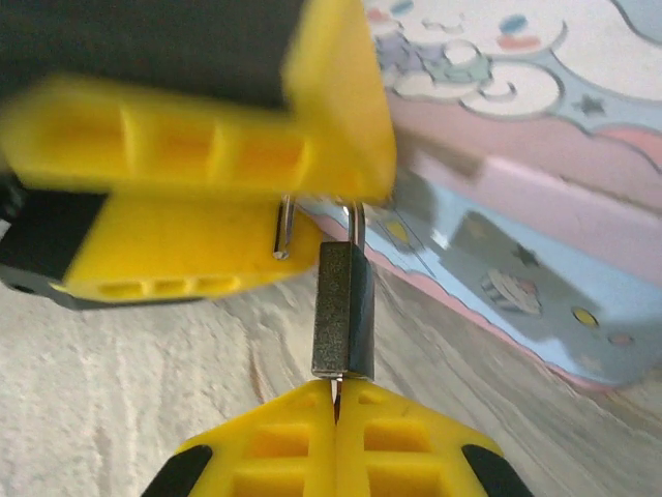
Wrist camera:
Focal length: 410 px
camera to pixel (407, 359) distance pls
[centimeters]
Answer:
13
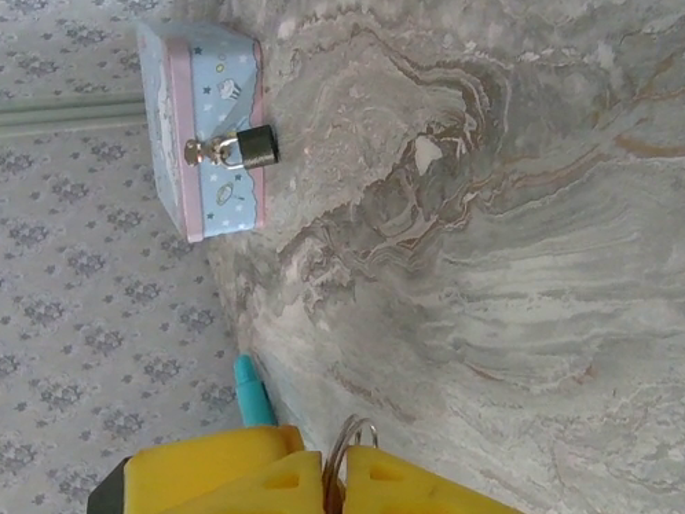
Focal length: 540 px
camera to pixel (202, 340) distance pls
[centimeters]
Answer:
77
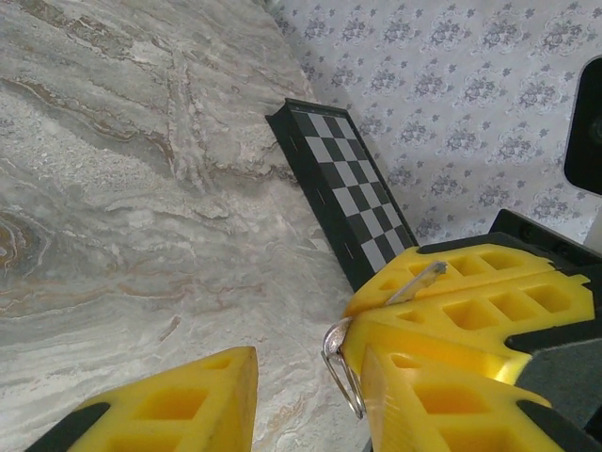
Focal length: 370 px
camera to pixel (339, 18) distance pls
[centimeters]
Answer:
72
